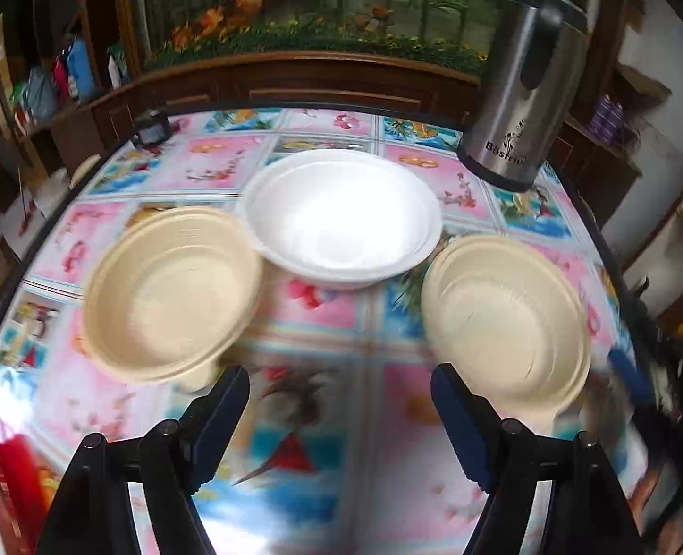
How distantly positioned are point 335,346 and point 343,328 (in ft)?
0.05

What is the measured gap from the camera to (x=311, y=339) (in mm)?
204

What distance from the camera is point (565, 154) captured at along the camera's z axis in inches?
36.26

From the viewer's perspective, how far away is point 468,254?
213 millimetres

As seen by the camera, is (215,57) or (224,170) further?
(215,57)

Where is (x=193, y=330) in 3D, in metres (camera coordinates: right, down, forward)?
(-0.113, 0.040, 0.200)

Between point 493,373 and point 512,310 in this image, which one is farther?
point 512,310

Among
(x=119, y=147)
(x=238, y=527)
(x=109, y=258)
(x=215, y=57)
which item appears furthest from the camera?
(x=215, y=57)

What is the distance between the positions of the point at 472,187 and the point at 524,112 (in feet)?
0.41

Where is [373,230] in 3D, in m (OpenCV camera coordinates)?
(0.028, -0.043, 0.259)

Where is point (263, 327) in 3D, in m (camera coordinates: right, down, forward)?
(-0.057, 0.036, 0.206)

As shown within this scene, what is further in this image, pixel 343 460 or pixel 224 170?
pixel 224 170

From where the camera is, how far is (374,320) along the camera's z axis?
0.22 m

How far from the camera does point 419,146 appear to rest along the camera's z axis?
38.3cm

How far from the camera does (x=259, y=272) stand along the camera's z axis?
6.96 inches

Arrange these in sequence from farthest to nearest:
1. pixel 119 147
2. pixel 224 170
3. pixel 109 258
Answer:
pixel 119 147
pixel 224 170
pixel 109 258

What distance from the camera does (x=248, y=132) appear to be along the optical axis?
1.250ft

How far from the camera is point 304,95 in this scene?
0.97 meters

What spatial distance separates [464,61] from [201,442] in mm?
1293

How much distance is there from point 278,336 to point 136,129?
424mm

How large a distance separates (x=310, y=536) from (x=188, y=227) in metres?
0.24

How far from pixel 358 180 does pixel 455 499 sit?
270mm

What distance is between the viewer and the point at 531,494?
0.138 feet
